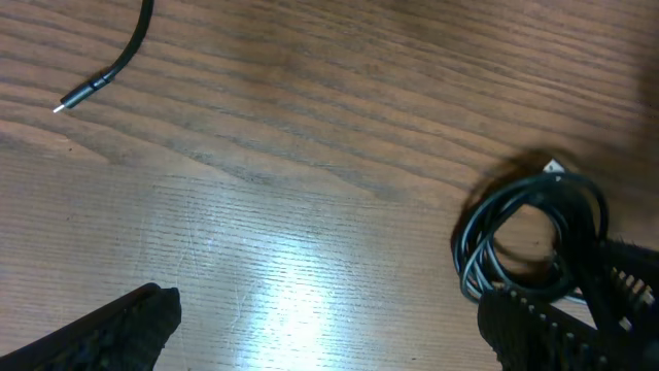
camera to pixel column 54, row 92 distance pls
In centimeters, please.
Around 17.9 centimeters.
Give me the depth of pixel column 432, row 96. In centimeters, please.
Around 20.4 centimeters.
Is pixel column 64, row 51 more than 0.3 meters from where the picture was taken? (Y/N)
N.
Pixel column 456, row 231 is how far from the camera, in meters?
Around 0.231 meters.
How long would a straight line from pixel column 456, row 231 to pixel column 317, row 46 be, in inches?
Around 5.9 inches.
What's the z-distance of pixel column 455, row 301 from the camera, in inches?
Around 9.7 inches.
